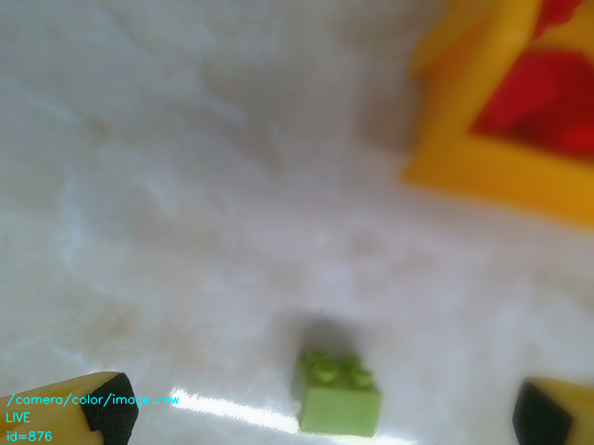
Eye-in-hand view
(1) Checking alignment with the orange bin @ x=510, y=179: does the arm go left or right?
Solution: Right
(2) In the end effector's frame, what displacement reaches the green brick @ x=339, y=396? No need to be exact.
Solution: 1 centimetre to the right, 5 centimetres down, 5 centimetres forward
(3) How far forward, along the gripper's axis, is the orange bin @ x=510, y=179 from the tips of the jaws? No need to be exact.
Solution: 8 centimetres
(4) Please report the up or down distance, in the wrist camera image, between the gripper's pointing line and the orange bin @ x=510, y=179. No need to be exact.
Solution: 3 centimetres up
